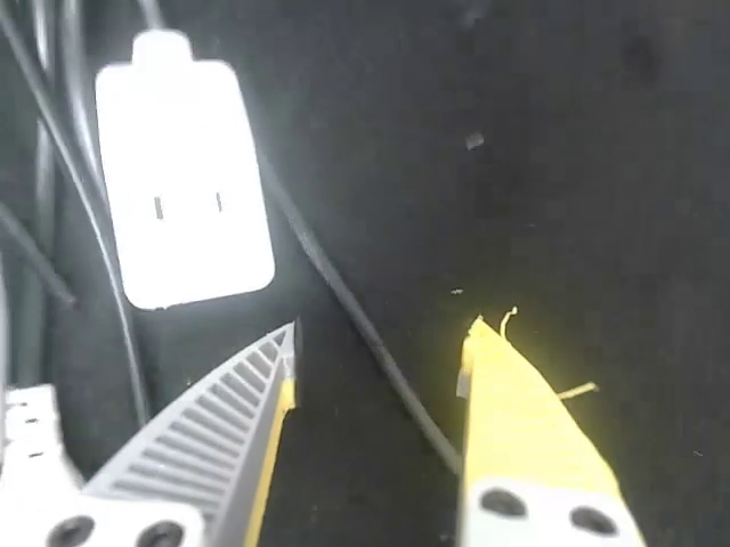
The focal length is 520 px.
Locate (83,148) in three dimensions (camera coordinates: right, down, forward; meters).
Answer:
(-0.059, -0.026, 0.115)

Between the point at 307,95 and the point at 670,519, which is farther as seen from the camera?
the point at 670,519

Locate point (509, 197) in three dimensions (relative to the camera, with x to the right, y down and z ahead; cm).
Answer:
(4.5, -2.0, 14.9)

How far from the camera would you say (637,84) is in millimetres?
161

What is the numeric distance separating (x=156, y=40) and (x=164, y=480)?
0.092 meters

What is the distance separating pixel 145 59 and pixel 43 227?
43 millimetres

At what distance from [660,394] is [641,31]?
0.377 ft

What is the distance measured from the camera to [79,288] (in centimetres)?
11.6

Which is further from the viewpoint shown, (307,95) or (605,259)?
(605,259)

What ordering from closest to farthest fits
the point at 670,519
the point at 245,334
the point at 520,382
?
the point at 520,382
the point at 245,334
the point at 670,519

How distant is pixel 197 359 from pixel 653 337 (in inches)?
5.48

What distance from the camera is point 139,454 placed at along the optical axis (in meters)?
0.083

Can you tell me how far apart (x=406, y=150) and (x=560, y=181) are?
0.049m

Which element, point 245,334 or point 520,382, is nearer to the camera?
point 520,382

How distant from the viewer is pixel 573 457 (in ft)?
0.274

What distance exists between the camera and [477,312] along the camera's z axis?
5.77 inches

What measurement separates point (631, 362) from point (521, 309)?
4.4 centimetres

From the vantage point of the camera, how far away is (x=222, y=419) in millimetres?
93

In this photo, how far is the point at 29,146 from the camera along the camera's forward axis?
111mm

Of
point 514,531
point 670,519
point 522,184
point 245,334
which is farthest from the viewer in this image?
point 670,519

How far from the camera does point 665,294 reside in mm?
167

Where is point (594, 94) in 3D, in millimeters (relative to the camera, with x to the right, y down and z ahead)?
(73, -52, 157)

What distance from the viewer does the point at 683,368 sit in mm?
170
